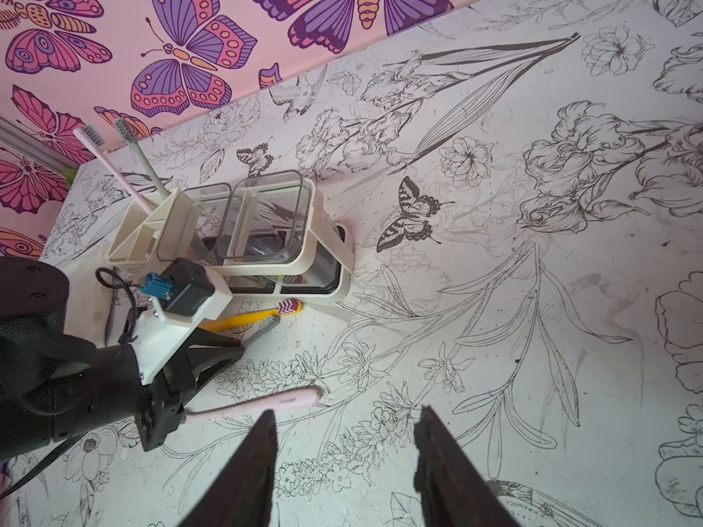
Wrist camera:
In order to align with the toothbrush holder at pixel x=127, y=242, should the arm translate left or right?
[A] right
[B] left
B
depth of the toothbrush holder at pixel x=127, y=242
[A] 674 millimeters
[B] 307 millimeters
B
